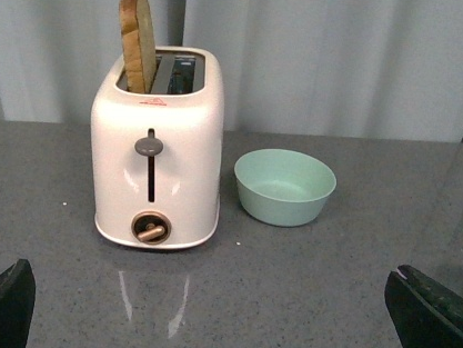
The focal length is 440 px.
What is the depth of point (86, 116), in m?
0.766
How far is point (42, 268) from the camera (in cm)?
45.4
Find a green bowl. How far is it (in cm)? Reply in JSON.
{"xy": [284, 187], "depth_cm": 58.0}
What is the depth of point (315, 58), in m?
0.668
